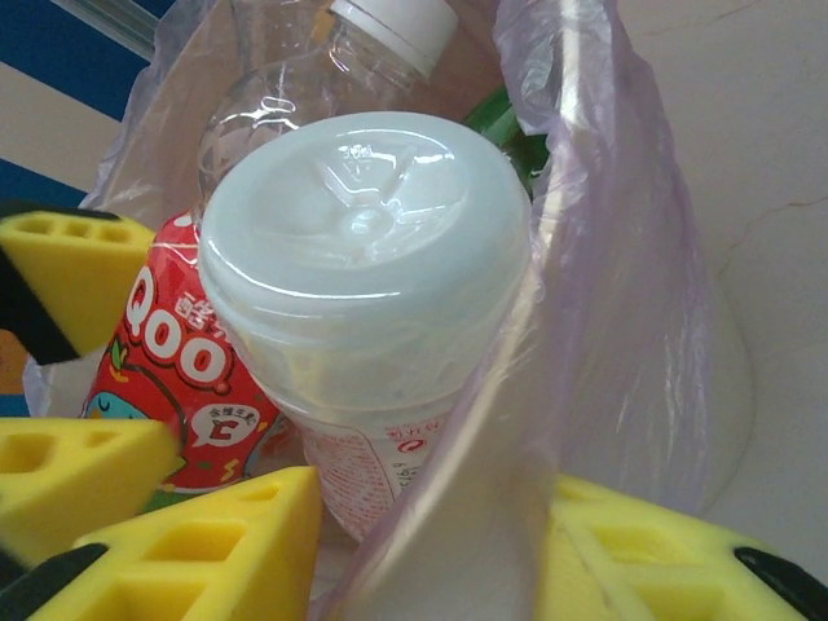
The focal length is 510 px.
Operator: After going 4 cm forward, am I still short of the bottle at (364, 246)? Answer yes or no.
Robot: No
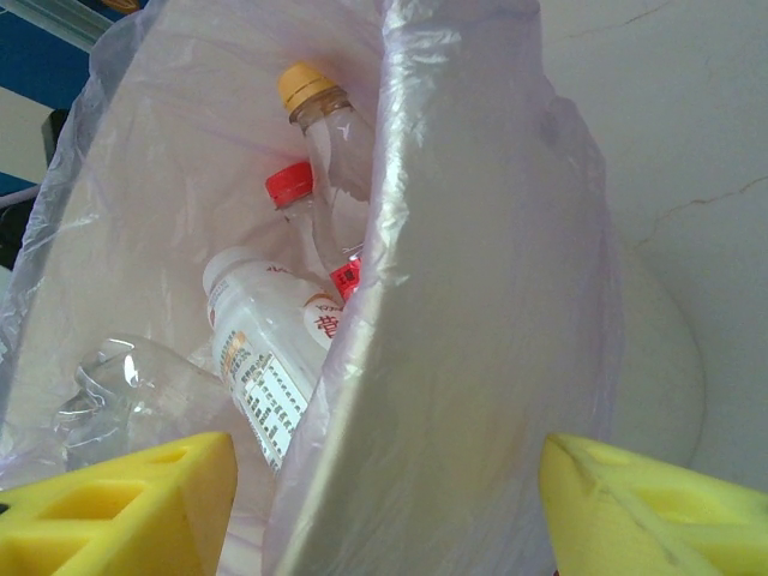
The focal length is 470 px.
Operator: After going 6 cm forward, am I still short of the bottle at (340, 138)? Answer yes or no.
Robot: Yes
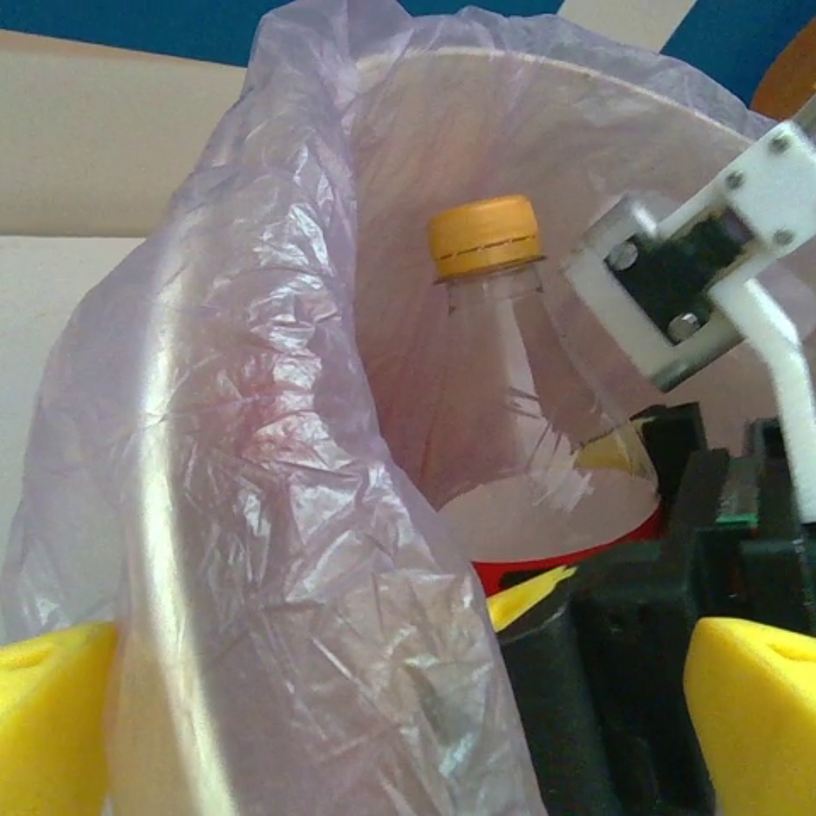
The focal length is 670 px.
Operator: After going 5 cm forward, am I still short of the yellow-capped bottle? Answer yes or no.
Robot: Yes
